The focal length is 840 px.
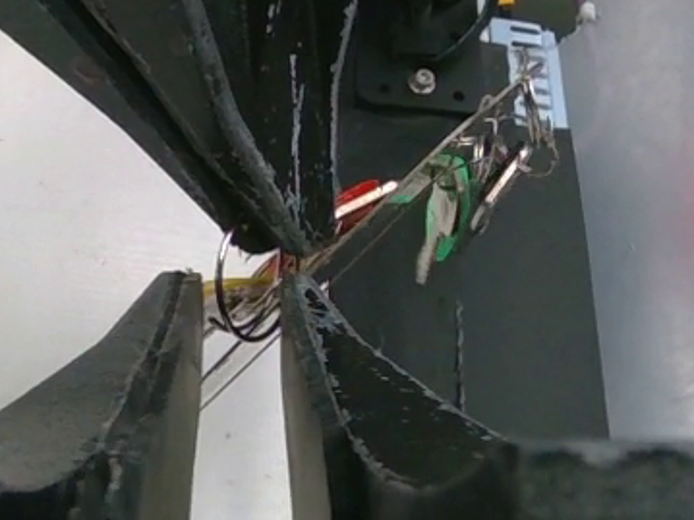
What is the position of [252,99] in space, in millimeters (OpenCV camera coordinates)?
(-15, -25, 126)

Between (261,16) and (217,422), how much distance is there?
267 mm

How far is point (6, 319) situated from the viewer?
1.190 feet

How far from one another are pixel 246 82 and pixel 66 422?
63 millimetres

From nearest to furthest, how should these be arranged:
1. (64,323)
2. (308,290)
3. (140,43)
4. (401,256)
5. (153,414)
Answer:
(153,414)
(140,43)
(308,290)
(64,323)
(401,256)

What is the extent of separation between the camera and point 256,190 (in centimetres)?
13.3

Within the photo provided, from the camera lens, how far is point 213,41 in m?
0.108

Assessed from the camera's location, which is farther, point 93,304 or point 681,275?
point 681,275

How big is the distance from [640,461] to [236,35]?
0.327 ft

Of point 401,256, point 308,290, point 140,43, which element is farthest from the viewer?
point 401,256

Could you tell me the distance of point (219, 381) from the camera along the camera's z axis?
1.220 ft

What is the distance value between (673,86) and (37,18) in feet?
1.465

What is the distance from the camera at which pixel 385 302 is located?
400 mm

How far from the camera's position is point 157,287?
0.433ft

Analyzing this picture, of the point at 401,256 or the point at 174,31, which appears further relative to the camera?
the point at 401,256

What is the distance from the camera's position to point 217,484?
1.165ft

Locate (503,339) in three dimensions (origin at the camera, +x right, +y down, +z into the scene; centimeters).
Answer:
(7.1, 3.6, 40.5)

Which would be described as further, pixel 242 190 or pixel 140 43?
pixel 242 190

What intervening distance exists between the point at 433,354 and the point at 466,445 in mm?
319

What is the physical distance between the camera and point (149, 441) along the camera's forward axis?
0.257ft

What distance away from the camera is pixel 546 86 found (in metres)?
0.471

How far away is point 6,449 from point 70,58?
6.2cm

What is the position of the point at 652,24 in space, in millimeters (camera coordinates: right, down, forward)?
(177, -139, 504)
